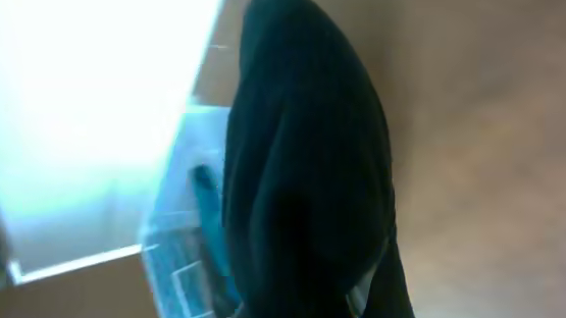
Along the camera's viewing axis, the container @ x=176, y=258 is 60.7 centimetres out.
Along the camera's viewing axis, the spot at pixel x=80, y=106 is 61.6 centimetres out.
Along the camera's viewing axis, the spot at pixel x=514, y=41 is 23.9 centimetres out.
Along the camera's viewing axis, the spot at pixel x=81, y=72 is 56.1 centimetres out.
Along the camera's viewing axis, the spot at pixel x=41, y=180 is 72.8 centimetres out.
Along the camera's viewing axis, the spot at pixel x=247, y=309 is 6.8 centimetres out.
